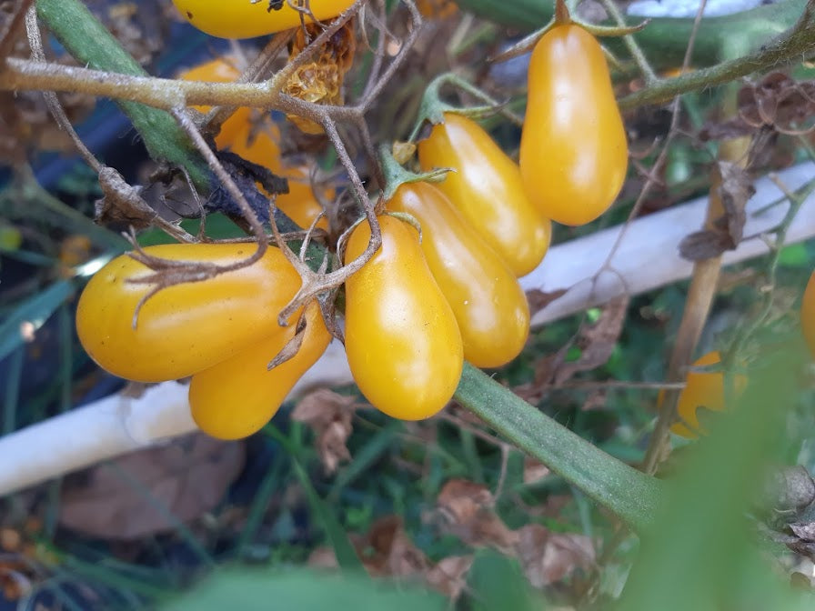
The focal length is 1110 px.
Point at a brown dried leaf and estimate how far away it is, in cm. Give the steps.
Position in the image: (150, 488)
Edge pixels: (59, 517), (243, 459)
Size in pixels = √((243 − 59)² + (517 − 459)²) = 193 px
Actual size ≈ 7.5 cm
Distance from the camera = focal length × actual size ÷ size in pixels = 1110 × 7.5 ÷ 193 = 43.1 cm
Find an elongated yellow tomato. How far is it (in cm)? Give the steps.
Position in the image: (182, 311)
Edge pixels: (80, 336), (298, 284)
Size in pixels = √((298 − 80)² + (336 − 284)²) = 224 px
Actual size ≈ 4.3 cm
Distance from the camera = focal length × actual size ÷ size in pixels = 1110 × 4.3 ÷ 224 = 21.3 cm
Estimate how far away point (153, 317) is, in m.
0.206
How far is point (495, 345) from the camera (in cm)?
23.6
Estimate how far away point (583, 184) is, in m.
0.238
